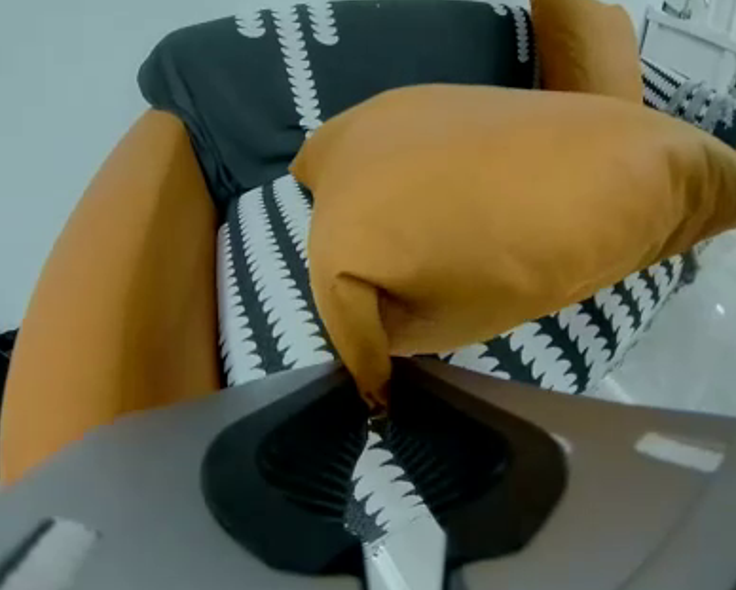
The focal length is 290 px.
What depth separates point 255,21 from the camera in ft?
0.962

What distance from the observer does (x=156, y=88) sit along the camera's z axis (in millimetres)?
300

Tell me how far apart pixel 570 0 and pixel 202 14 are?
76.3 cm

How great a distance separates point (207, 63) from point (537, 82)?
0.737 meters

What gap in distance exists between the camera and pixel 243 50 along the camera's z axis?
314mm

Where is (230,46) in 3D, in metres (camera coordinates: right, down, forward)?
(-0.217, -0.356, 0.303)

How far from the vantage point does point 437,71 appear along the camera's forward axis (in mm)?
433

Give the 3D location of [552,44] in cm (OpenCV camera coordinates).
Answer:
(41.5, -53.6, 40.2)

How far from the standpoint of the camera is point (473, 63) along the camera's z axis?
44.4cm

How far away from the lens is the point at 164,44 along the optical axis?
262 millimetres

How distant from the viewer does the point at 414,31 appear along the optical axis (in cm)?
37.5

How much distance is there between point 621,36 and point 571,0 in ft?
0.605

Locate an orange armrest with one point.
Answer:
(101,295)

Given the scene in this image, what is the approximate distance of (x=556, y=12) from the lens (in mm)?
343

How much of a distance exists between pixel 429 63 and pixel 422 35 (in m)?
0.057
